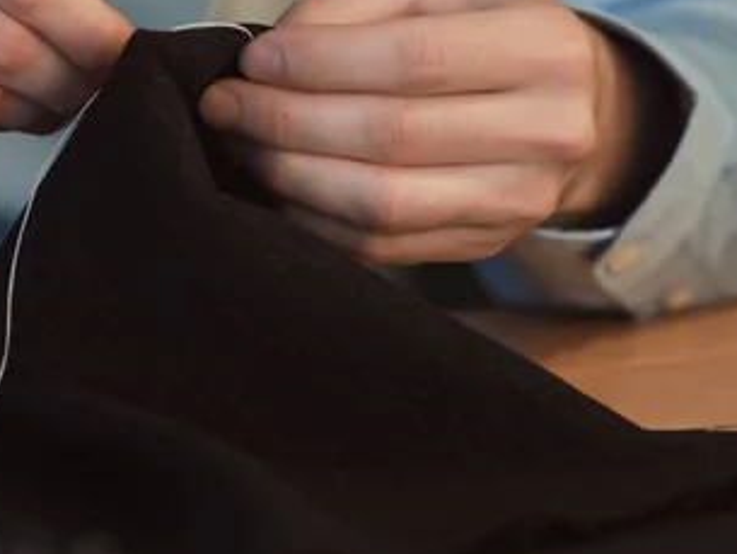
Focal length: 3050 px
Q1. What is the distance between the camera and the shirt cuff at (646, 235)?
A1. 101.9 cm

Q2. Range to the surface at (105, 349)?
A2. 83.3 cm

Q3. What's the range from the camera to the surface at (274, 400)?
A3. 82.3 cm

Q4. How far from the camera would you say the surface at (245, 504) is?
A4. 76.3 cm

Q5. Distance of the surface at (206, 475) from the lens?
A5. 77.6 cm

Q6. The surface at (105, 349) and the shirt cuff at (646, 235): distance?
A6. 25.9 cm

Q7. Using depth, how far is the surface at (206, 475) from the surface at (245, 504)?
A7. 1.8 cm

